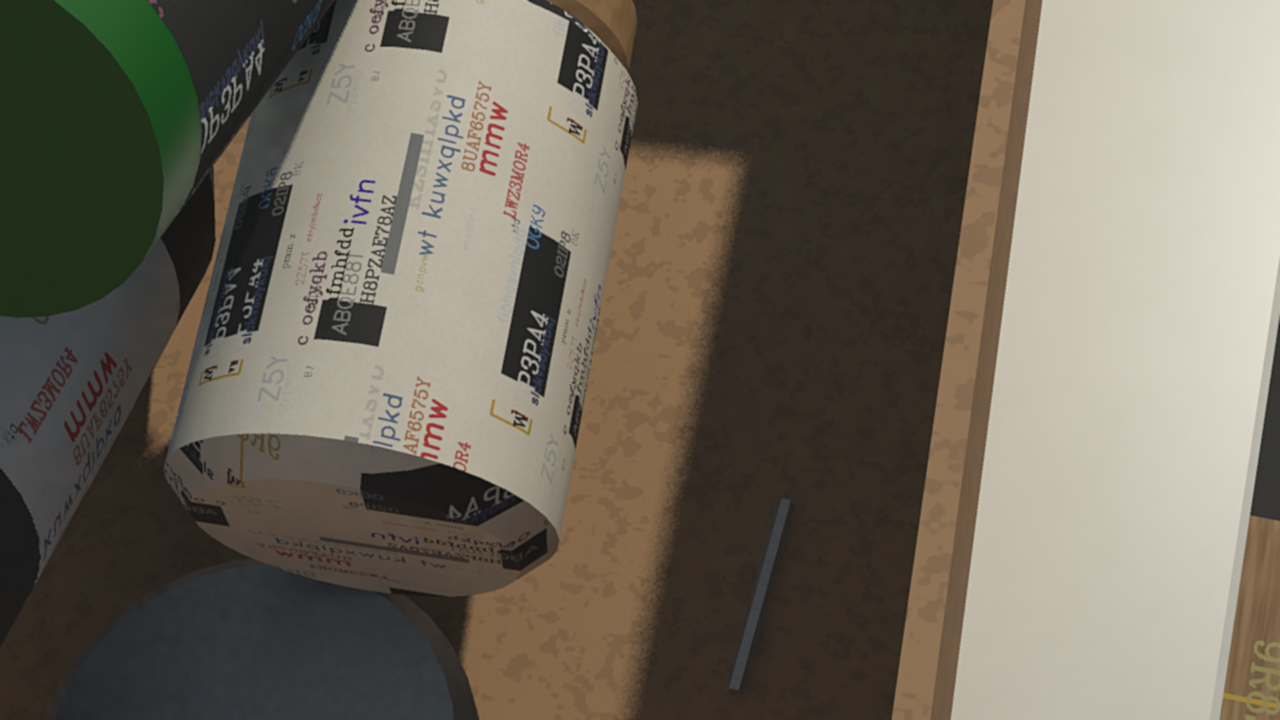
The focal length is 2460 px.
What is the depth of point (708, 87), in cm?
58.1
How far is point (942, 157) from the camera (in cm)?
56.5
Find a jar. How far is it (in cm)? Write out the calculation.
Position in the image: (411, 294)
Opposite edges: (219, 245), (599, 313)
Apparent span = √((599 − 219)² + (313 − 245)²) = 386 px
Real span ≈ 7.0 cm
Depth = focal length × real span ÷ apparent span = 2460 × 7.0 ÷ 386 = 44.6 cm
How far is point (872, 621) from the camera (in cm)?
50.2
